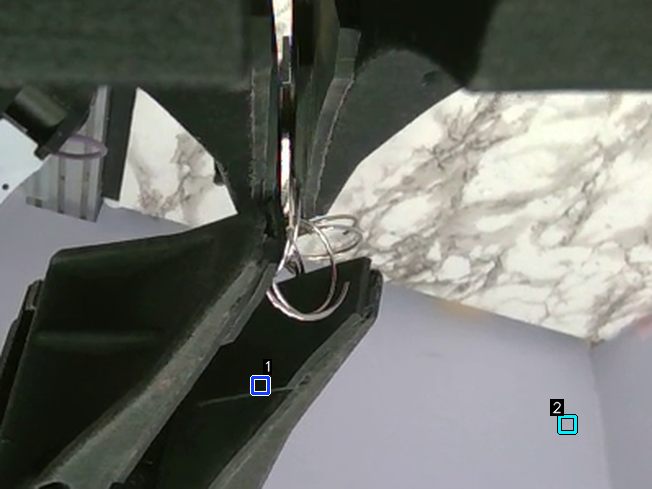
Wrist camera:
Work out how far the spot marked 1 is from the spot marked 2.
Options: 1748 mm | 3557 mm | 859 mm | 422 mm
859 mm
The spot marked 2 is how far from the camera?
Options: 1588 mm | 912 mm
912 mm
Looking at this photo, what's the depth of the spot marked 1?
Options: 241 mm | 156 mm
156 mm
